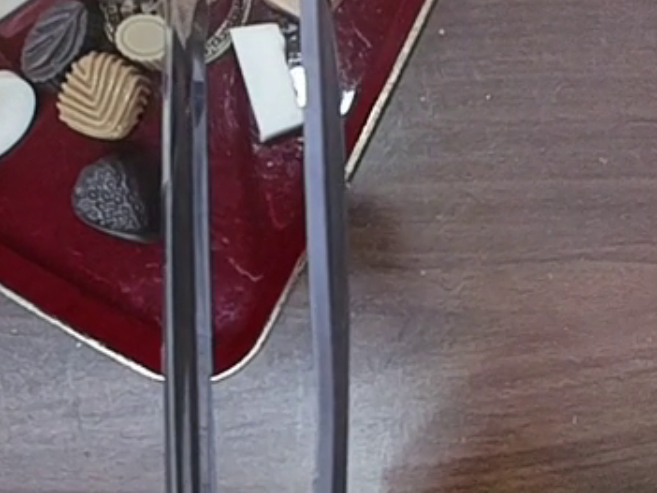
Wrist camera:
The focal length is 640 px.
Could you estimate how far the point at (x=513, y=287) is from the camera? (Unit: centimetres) That's 22.3 cm.
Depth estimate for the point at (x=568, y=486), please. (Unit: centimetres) That's 23.2 cm.
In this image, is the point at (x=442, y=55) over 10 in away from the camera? No.
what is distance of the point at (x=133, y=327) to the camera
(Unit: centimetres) Depth: 21.6 cm.
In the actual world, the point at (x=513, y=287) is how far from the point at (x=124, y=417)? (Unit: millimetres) I get 152 mm.
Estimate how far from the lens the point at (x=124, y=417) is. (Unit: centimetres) The depth is 22.8 cm.
